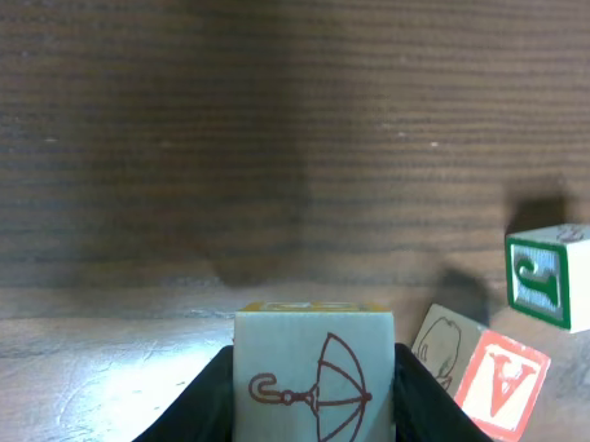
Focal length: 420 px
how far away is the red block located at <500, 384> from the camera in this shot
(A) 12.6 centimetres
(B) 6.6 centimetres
A
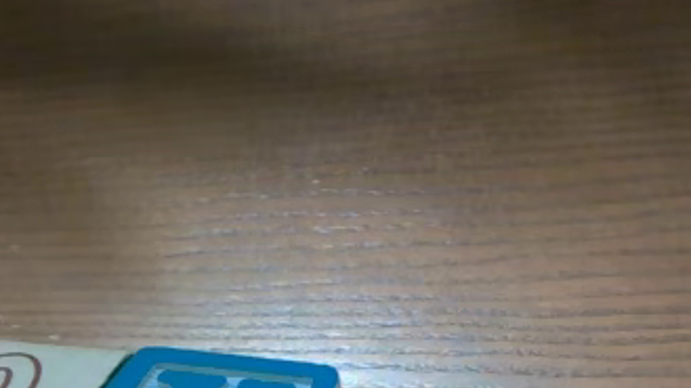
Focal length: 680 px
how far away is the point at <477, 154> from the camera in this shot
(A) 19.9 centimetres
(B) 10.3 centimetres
A
